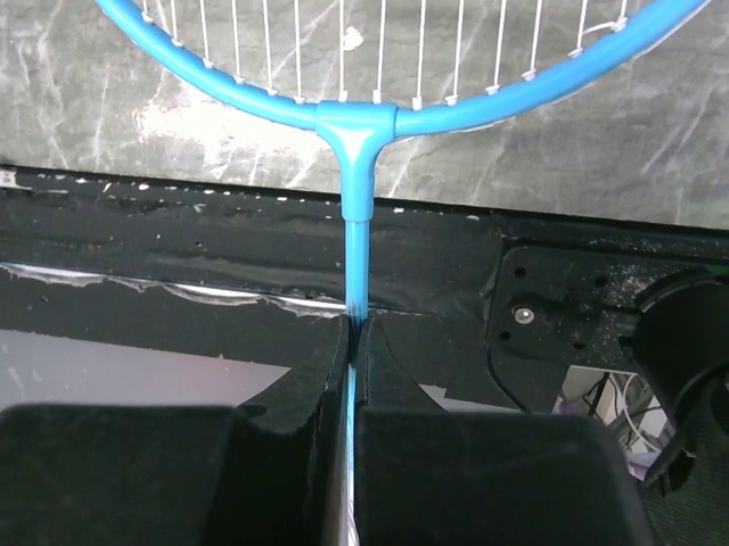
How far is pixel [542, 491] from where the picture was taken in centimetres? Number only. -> 3.0
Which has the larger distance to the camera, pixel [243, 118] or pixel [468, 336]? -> pixel [468, 336]
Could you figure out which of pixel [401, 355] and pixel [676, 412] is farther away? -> pixel [401, 355]
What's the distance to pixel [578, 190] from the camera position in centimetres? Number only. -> 21.4
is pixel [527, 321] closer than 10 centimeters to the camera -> Nope.
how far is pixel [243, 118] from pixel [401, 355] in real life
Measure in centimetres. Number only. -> 15.8
